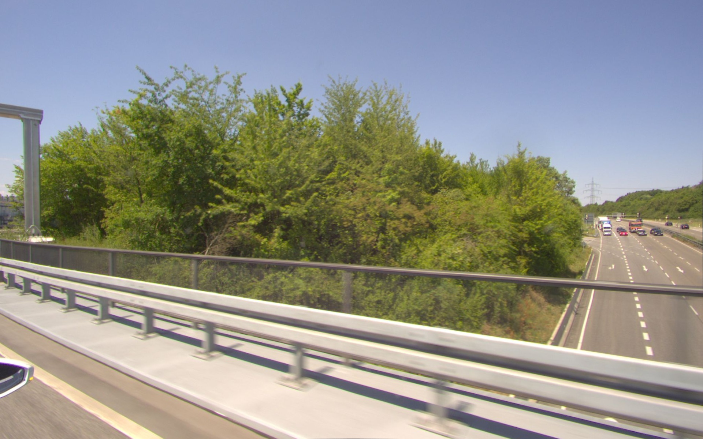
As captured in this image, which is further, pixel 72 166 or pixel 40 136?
pixel 72 166

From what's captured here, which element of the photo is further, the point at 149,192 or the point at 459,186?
the point at 459,186

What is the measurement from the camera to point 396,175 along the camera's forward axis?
25.0 meters

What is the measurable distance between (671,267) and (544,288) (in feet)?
112

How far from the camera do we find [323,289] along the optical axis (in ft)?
45.3

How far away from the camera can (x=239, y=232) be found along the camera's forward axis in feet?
51.3

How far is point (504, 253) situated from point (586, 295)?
20.0m

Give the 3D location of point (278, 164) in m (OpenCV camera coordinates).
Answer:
(-3.26, -2.60, 15.84)

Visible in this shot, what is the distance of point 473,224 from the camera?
78.3 ft

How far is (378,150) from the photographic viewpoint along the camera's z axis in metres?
21.9

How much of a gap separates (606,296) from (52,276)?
136 ft

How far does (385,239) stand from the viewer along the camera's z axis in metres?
20.1

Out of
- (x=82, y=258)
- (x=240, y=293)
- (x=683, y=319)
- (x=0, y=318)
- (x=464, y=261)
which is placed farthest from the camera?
(x=683, y=319)

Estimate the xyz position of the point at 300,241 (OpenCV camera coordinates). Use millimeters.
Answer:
(-2838, 811, 19958)

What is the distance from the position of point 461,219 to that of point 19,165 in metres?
28.3

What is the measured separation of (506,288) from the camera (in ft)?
65.7

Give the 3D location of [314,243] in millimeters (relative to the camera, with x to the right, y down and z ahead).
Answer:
(-1876, 808, 17910)

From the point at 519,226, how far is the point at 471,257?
214 inches

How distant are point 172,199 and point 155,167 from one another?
2.09 m

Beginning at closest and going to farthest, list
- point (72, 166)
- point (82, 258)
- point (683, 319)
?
point (82, 258) → point (72, 166) → point (683, 319)

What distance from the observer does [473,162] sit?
44406mm

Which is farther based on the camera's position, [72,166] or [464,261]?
[72,166]

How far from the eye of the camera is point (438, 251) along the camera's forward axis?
805 inches
